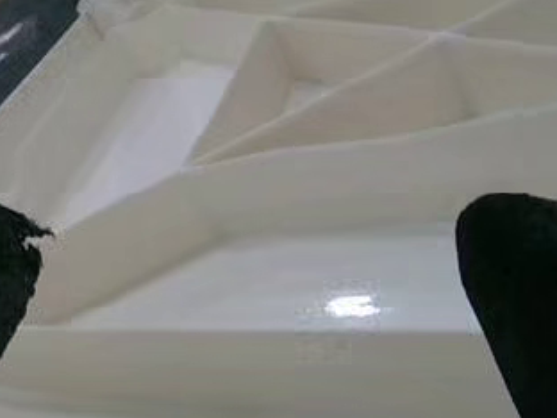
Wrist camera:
For pixel column 68, row 100 and pixel column 336, row 224, which is farther from the camera?
pixel column 68, row 100
How long would a straight line from pixel column 75, row 136 to pixel column 68, row 100 be? (Unit: cm)
2.1 centimetres
depth of pixel column 324, row 152
(Unit: cm)
21.4 centimetres
